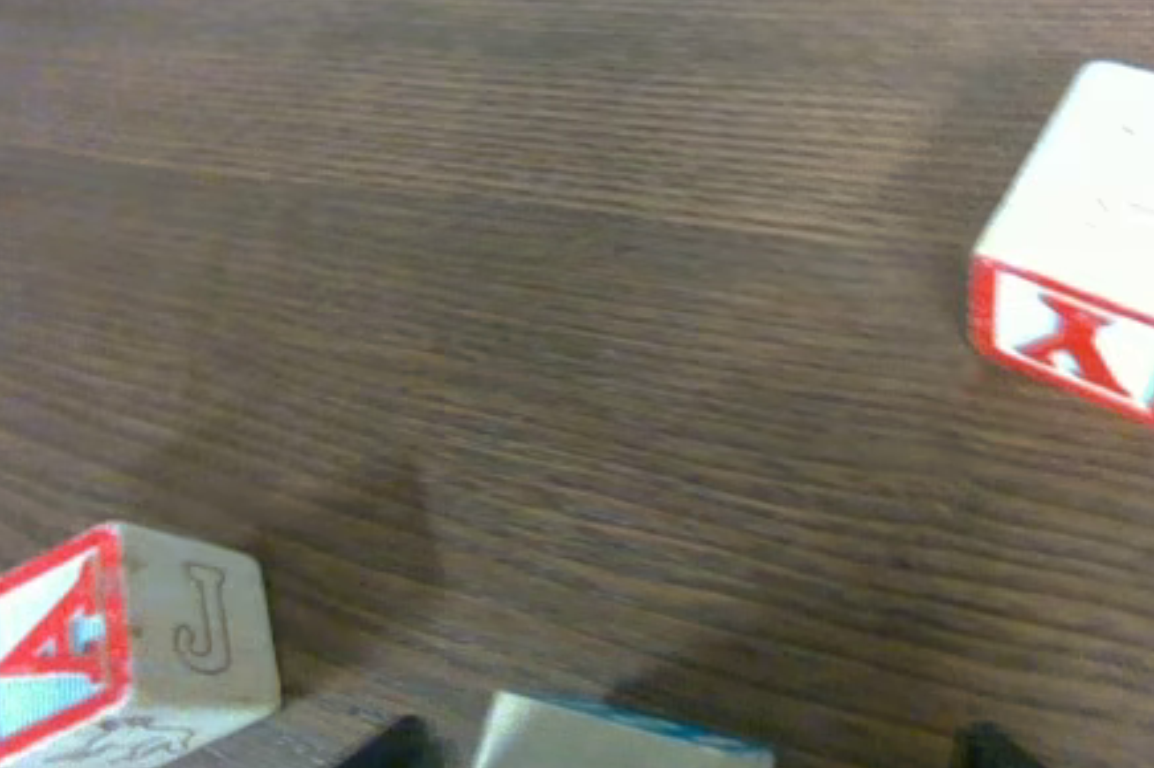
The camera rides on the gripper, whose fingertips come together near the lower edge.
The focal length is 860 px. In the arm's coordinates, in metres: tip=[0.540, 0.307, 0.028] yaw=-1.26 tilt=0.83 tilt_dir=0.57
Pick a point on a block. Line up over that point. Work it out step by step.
Block: pixel (120, 631)
Going straight down, the gripper lands at: (700, 763)
Gap right in the picture ≈ -0.088 m
Gap up in the picture ≈ 0.018 m
Picture right, in the arm's axes = (cos(yaw), sin(yaw)) = (cos(-1.26), sin(-1.26)) = (0.306, -0.952)
Picture up, in the arm's axes = (-sin(yaw), cos(yaw)) = (0.952, 0.306)
Move = gap right · picture right + gap up · picture up = -0.088 · (0.306, -0.952) + 0.018 · (0.952, 0.306) = (-0.010, 0.089) m
Target = tip + move = (0.540, 0.307) + (-0.010, 0.089) = (0.530, 0.396) m
Length of the move = √((-0.010)² + 0.089²) = 0.090 m
Lined up before the move (within 0.02 m)? 0.090 ≥ 0.02, so no
